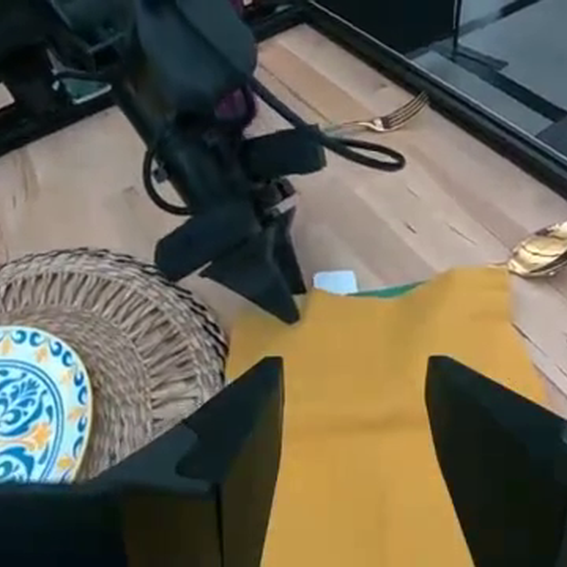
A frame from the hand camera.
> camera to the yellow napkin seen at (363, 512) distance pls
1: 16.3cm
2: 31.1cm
2
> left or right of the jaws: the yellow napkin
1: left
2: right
2
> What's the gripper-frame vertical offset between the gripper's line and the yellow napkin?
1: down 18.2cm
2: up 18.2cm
1
